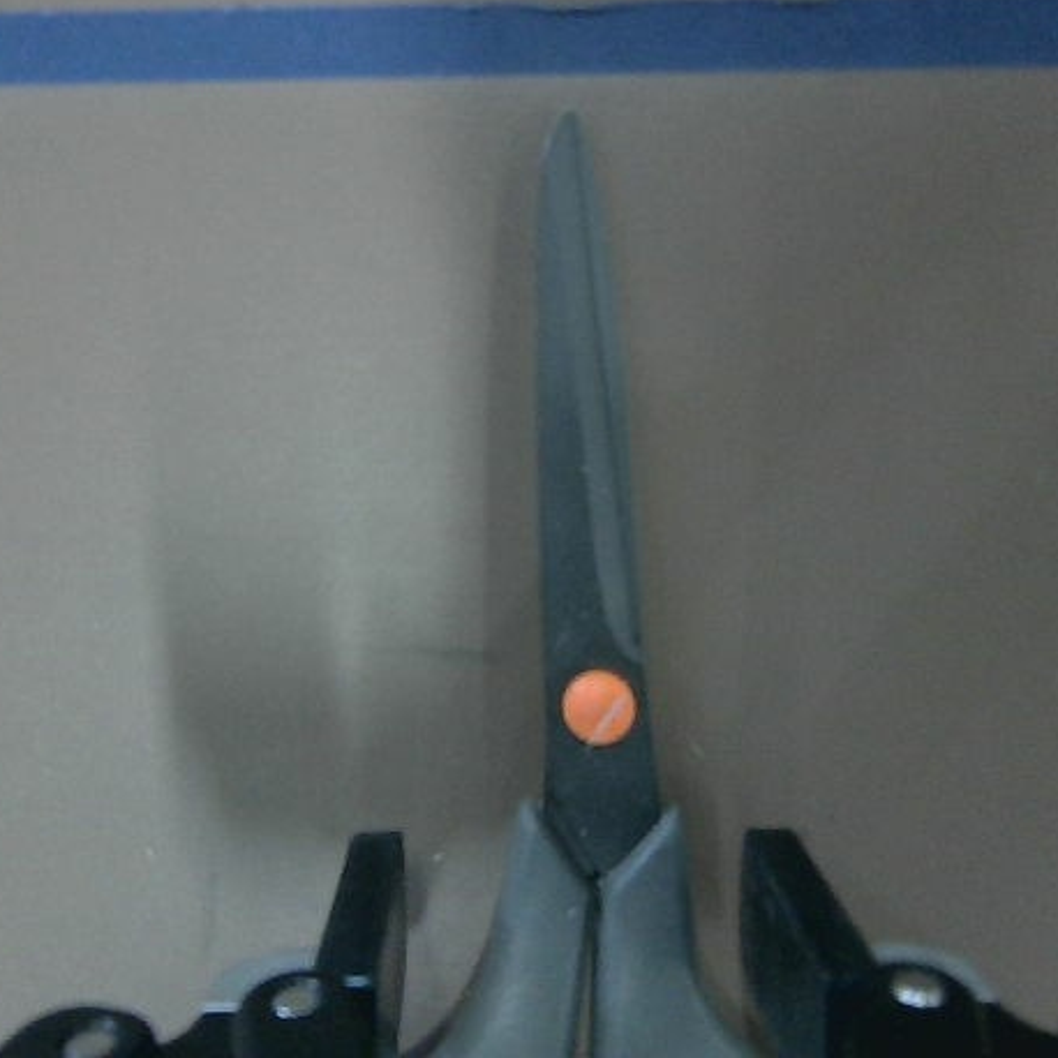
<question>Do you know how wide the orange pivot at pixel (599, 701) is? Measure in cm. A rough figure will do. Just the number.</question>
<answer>1</answer>
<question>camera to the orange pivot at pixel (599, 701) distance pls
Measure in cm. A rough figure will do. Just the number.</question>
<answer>15</answer>
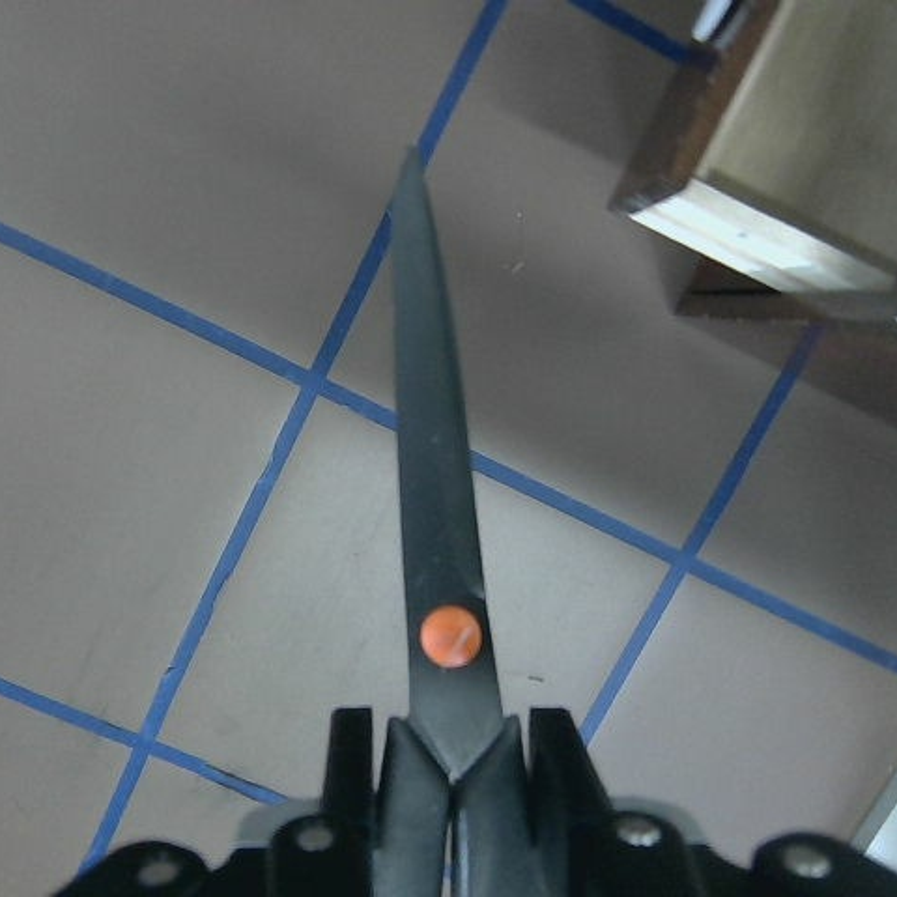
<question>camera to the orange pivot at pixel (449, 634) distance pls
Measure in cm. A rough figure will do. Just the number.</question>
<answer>15</answer>
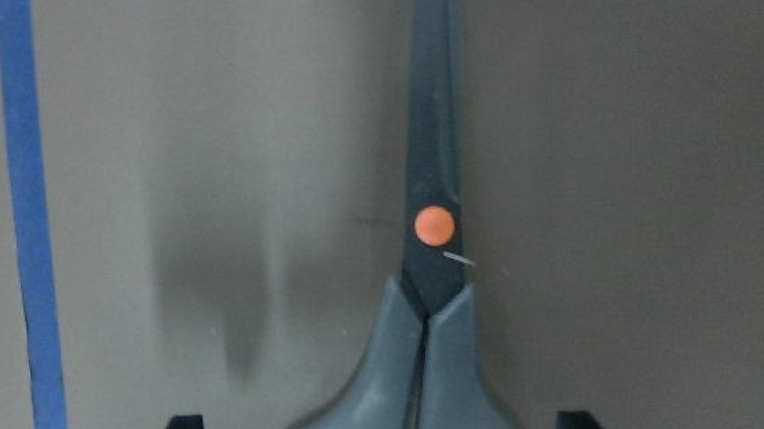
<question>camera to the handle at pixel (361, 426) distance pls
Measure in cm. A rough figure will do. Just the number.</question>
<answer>17</answer>
